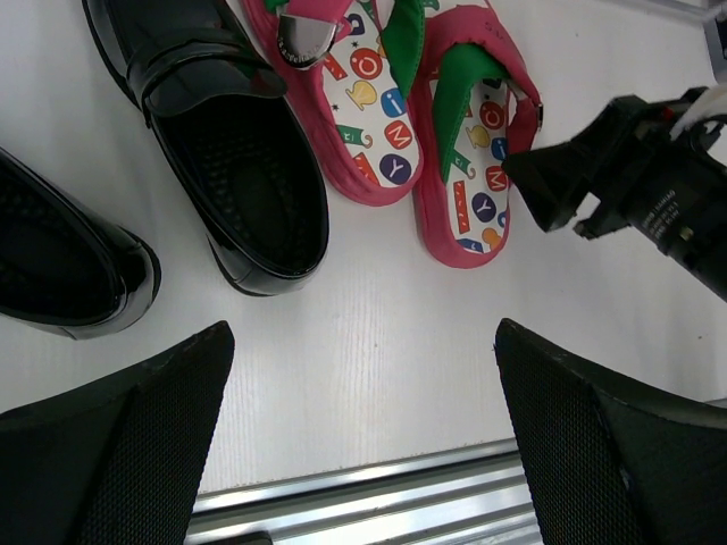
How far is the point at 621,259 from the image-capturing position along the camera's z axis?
1.626ft

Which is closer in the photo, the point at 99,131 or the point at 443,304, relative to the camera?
the point at 99,131

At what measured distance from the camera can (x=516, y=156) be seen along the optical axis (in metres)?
0.349

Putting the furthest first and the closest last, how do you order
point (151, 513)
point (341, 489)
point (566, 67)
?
1. point (566, 67)
2. point (341, 489)
3. point (151, 513)

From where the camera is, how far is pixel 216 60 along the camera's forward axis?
0.846 ft

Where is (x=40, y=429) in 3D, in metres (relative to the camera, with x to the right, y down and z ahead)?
(-0.046, 0.022, 0.062)

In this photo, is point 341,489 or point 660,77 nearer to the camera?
point 341,489

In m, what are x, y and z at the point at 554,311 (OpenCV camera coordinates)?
(0.194, 0.037, 0.457)

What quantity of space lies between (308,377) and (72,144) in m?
0.237

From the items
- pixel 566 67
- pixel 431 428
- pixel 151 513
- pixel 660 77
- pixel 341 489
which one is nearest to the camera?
pixel 151 513

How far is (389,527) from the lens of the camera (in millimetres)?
382

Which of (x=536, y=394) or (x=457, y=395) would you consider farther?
(x=457, y=395)

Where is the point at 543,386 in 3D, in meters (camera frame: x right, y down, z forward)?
(0.043, 0.027, 0.107)

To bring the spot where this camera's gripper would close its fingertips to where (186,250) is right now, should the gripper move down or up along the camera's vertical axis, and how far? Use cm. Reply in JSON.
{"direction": "up", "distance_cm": 3.7}

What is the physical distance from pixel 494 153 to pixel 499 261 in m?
0.104

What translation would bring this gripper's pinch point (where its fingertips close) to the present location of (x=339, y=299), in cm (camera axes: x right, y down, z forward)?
(-2.2, 0.1, 22.0)

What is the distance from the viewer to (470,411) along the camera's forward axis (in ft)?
1.366

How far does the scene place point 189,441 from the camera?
0.112 meters

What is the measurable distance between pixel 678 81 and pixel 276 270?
1.887 feet

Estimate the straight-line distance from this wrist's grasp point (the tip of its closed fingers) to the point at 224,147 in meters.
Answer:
0.213

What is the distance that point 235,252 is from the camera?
25.7 cm

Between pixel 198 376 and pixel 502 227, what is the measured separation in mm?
325

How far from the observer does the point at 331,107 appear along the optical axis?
33.1cm

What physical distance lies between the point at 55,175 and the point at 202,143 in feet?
0.331

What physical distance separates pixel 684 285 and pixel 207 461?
1.838ft

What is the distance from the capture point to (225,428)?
1.090 feet

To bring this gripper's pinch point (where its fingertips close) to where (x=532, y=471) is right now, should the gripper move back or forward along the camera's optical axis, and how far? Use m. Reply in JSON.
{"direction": "back", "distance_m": 0.034}
